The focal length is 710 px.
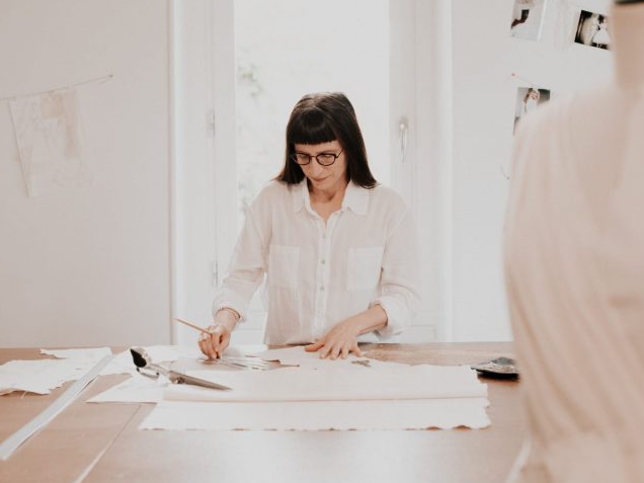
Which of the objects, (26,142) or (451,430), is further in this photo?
(26,142)

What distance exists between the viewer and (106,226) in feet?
9.78

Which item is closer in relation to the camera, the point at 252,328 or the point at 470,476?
the point at 470,476

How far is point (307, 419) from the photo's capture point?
4.29ft

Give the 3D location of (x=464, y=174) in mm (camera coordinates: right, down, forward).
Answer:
(600, -282, 2977)

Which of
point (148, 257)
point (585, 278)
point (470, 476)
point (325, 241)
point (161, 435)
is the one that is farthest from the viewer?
point (148, 257)

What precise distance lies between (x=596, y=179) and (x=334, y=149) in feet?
4.69

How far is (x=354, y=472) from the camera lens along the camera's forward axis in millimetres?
1065

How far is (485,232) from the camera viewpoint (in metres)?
3.01

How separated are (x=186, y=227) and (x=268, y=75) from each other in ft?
2.52

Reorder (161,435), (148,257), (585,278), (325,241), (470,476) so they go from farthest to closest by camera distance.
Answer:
(148,257) → (325,241) → (161,435) → (470,476) → (585,278)

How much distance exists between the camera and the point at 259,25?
10.3ft

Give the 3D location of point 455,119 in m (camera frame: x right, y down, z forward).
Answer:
(0.56, -0.51, 2.96)

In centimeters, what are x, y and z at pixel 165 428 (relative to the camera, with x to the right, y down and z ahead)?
(-28, 34, 128)

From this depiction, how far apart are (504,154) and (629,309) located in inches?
93.1

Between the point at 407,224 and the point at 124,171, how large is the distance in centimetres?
133

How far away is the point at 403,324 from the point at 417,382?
0.57m

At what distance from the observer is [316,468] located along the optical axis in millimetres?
1082

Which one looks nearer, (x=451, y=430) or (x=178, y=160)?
(x=451, y=430)

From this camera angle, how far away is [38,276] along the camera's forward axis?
301 centimetres

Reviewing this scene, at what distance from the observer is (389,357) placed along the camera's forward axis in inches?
70.0

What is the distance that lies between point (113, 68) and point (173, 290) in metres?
0.96

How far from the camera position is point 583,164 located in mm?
765
